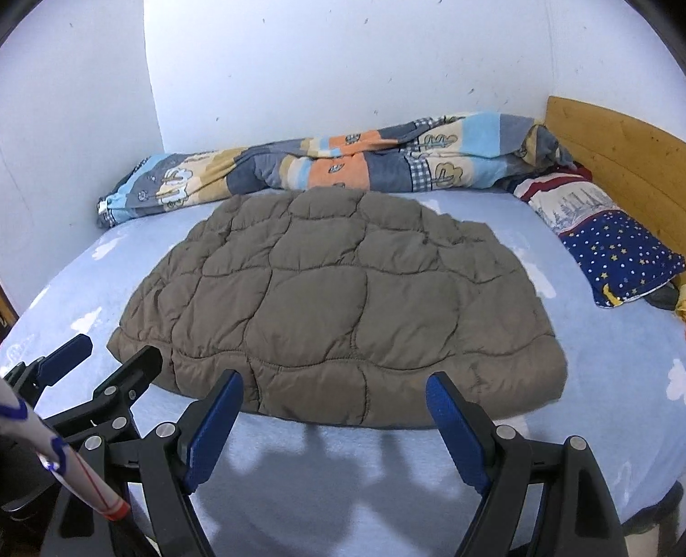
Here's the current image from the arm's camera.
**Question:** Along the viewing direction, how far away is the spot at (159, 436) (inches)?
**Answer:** About 2.4 inches.

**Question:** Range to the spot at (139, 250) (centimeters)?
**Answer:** About 59.6 centimeters.

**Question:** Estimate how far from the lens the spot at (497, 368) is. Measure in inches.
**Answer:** About 8.0 inches.

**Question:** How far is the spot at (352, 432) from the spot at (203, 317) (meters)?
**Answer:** About 0.182 meters.

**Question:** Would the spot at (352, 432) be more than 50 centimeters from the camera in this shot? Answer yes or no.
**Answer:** No.

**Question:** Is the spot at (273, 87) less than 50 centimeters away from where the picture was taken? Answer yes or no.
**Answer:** No.

